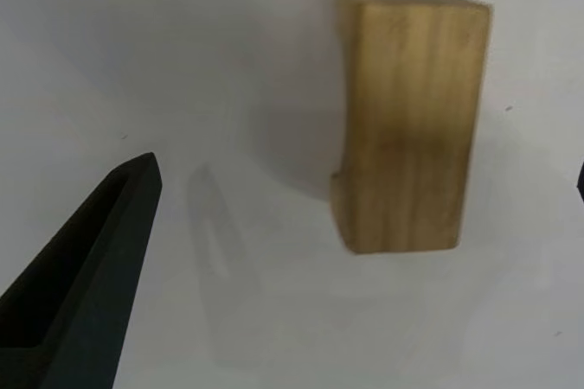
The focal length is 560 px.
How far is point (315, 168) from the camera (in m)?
0.16
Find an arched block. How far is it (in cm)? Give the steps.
Pixel: (412, 122)
Opposite edges: (345, 121), (476, 125)
Size in the image = sqrt((476 - 345)^2 + (125 - 121)^2) = 131 px
Real size: about 3.0 cm
Depth = focal length * real size / size in the image = 560 * 3.0 / 131 = 12.8 cm
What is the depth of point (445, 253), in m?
0.18
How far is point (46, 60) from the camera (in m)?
0.13
